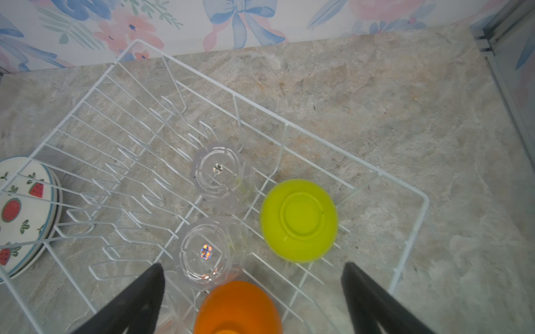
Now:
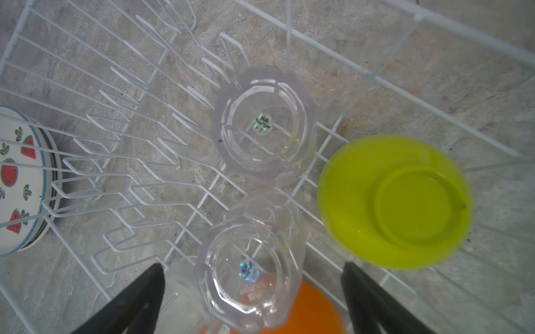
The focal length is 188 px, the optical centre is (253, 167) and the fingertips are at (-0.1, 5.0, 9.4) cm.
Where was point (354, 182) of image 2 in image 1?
[273, 204]
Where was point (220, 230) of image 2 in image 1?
[190, 229]
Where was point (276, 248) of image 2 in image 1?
[221, 235]
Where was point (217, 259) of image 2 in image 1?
[187, 248]
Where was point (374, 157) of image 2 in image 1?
[282, 189]
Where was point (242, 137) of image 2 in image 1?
[208, 177]
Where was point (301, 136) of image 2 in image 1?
[237, 174]
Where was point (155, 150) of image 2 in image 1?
[146, 190]
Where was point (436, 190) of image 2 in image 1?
[310, 204]
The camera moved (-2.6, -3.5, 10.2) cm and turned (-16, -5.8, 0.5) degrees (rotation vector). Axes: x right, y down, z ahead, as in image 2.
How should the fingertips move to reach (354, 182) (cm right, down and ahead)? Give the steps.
In image 1: (273, 204)
Lens distortion: small
With the camera's turn undone = (273, 204) rotated by (16, 5.8, -0.5) degrees = (292, 151)
Parallax in x = 292 − 354 = -62 px
Pixels from centre = 292 − 253 = 39 px
Depth = (focal length × move right − pixels from centre × move ahead) ÷ parallax = (188 × (-2.6) − 39 × 10.2) ÷ (-62) = (-488.8 − 397.8) ÷ (-62) = -886.6 ÷ (-62) = 14.3 cm
Right of the camera = (x − centre x) × depth ÷ focal length = (354 − 253) × 14.3 ÷ 188 = 7.7 cm
Down from the camera = (y − centre y) × depth ÷ focal length = (182 − 167) × 14.3 ÷ 188 = 1.1 cm
From the fingertips = (right, down, depth) − fingertips = (7.7, 1.1, 14.3) − (-0.1, 5.0, 9.4) = (7.8, -3.9, 4.9) cm
Between the fingers? no
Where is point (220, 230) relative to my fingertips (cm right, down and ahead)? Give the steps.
In image 1: (190, 229)
Lens distortion: small
With the camera's turn undone = (190, 229) rotated by (16, 5.8, -0.5) degrees = (213, 174)
Parallax in y = 174 − 230 = -56 px
Pixels from centre = 174 − 167 = 7 px
Depth = (focal length × move down − pixels from centre × move ahead) ÷ parallax = (188 × (-3.5) − 7 × 10.2) ÷ (-56) = (-658 − 71.4) ÷ (-56) = -729.4 ÷ (-56) = 13.0 cm
Right of the camera ≈ -2.3 cm
Down from the camera ≈ 4.1 cm
From the fingertips = (right, down, depth) − fingertips = (-2.3, 4.1, 13.0) − (-0.1, 5.0, 9.4) = (-2.2, -0.9, 3.6) cm
Between the fingers? no
